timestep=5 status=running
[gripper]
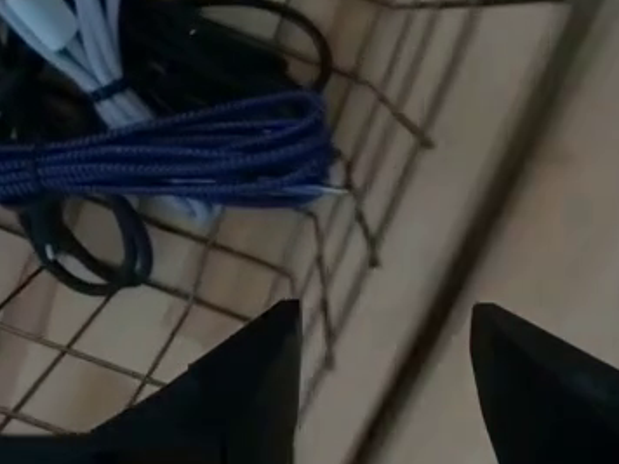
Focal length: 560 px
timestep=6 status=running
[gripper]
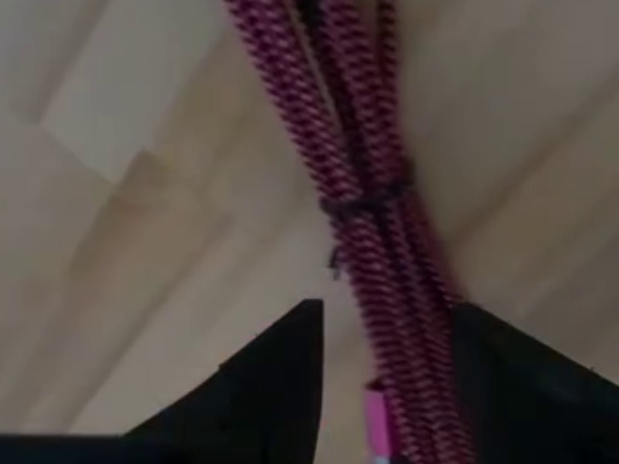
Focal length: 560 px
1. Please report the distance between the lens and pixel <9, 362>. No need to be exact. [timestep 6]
155 mm
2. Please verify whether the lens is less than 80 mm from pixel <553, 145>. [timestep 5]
No
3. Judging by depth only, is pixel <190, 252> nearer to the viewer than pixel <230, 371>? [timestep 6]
No
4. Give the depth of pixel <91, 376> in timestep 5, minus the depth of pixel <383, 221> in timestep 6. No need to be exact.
130 mm
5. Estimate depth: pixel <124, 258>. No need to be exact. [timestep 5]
221 mm
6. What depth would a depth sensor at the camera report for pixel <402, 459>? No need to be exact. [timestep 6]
132 mm
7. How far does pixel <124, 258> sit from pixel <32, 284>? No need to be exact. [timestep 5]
43 mm
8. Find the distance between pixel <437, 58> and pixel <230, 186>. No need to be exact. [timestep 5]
80 mm
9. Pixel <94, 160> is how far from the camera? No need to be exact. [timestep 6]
130 mm
